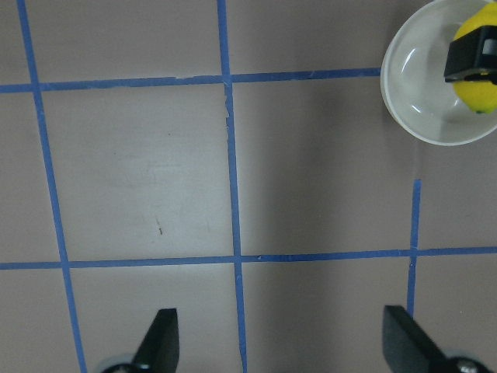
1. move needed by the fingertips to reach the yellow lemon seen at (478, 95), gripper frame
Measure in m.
0.194 m to the right; 0.122 m up; 0.183 m forward.
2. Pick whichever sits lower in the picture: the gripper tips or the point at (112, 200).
The gripper tips.
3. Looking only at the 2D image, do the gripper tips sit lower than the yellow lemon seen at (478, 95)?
Yes.
